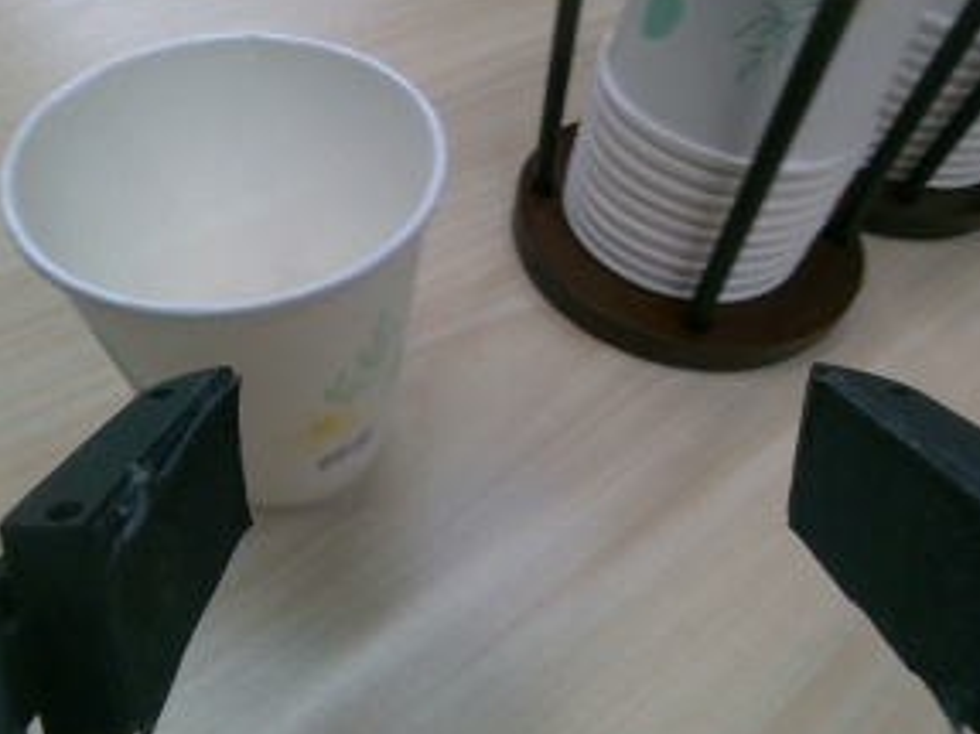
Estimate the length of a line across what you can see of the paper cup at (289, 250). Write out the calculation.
Real span ≈ 7.6 cm
Opposite edges: (99, 66), (398, 356)
Apparent span = √((398 − 99)² + (356 − 66)²) = 417 px
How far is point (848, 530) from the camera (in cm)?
8.4
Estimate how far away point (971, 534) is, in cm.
6.6
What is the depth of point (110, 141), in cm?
13.9
